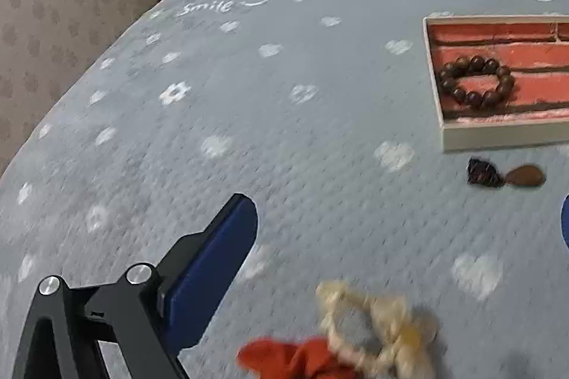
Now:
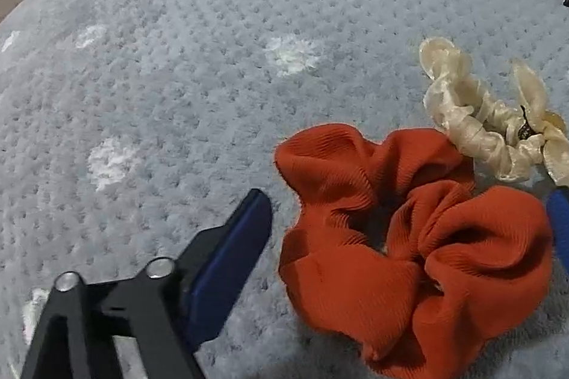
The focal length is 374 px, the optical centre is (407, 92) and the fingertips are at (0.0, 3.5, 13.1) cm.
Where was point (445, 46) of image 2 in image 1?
[332, 288]
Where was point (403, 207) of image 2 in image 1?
out of view
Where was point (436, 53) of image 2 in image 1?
[326, 295]
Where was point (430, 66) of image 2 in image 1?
[321, 305]
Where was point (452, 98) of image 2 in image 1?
[334, 330]
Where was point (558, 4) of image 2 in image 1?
[462, 183]
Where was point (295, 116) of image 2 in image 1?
[251, 313]
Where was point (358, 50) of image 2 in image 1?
[292, 256]
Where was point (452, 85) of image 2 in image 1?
[336, 317]
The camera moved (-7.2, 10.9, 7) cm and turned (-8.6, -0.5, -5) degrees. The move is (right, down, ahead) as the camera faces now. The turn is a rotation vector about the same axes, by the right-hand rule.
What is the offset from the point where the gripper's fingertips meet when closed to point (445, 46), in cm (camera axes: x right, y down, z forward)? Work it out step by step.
Match in image 1: (332, 288)
Lens distortion: too large to triangulate
Depth ~ 16.0 cm
Right of the camera = (x - centre x) * depth / focal length = (445 - 407) * 16.0 / 374 = 1.6 cm
Down from the camera = (y - centre y) * depth / focal length = (46 - 92) * 16.0 / 374 = -2.0 cm
Offset = (right, down, depth) - fingertips = (1.6, -2.0, 16.0) - (0.0, 3.5, 13.1) = (1.6, -5.5, 2.9) cm
Between the fingers? no
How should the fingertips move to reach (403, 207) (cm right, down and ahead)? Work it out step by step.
Match in image 1: out of view, so can't triangulate
Depth ~ 12.6 cm
Right of the camera = (x - centre x) * depth / focal length = (403 - 407) * 12.6 / 374 = -0.1 cm
Down from the camera = (y - centre y) * depth / focal length = (207 - 92) * 12.6 / 374 = 3.9 cm
Offset = (right, down, depth) - fingertips = (-0.1, 3.9, 12.6) - (0.0, 3.5, 13.1) = (-0.1, 0.4, -0.5) cm
Between the fingers? yes
